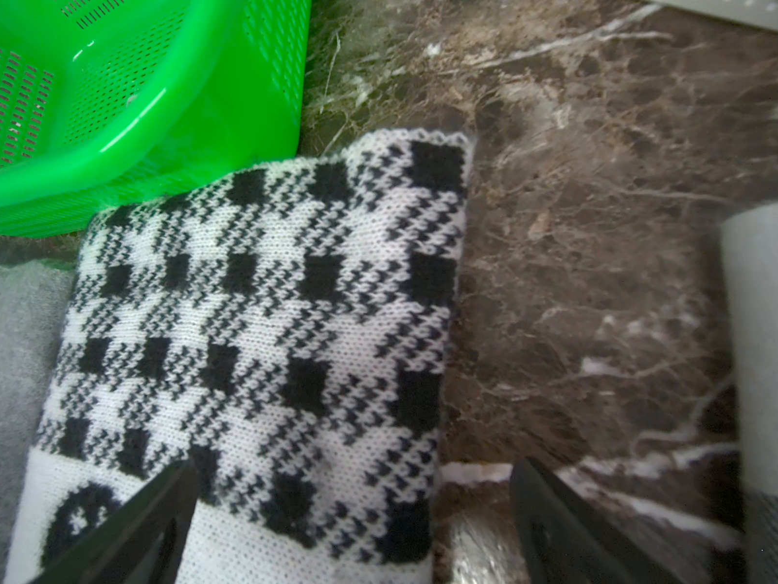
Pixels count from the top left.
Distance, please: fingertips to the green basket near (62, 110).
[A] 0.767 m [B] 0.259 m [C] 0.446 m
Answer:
[C]
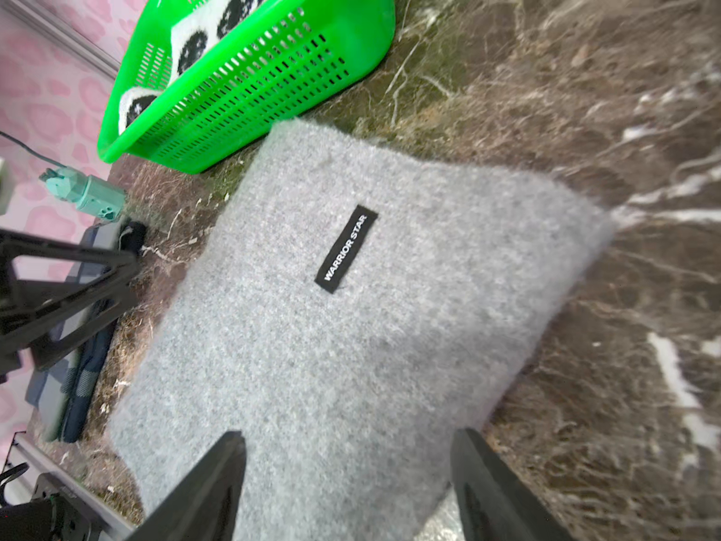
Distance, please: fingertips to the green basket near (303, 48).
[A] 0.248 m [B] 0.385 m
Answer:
[A]
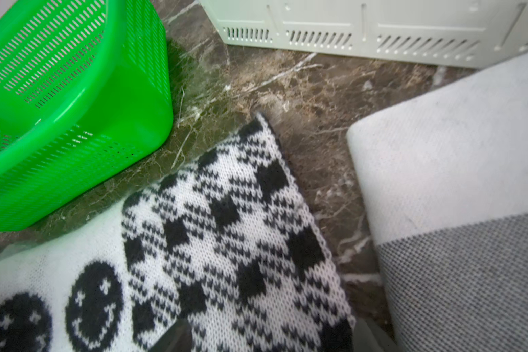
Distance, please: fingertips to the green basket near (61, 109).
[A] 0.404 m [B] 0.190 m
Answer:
[B]
